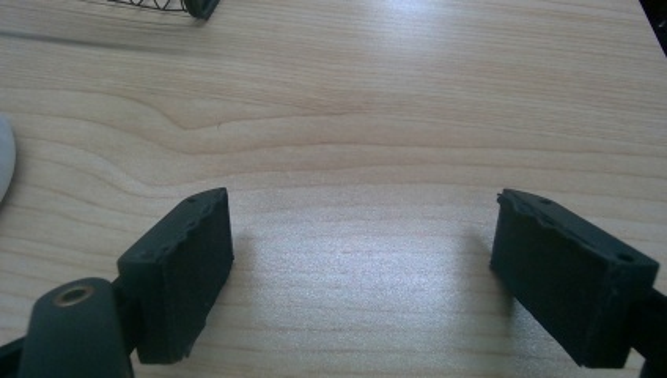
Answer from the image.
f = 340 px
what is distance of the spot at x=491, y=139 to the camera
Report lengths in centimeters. 12.5 cm
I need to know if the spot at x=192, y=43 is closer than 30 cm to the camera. yes
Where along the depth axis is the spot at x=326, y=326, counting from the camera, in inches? 3.7 in
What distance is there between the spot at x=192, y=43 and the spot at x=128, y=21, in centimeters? 3.6 cm
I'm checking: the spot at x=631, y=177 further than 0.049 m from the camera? yes
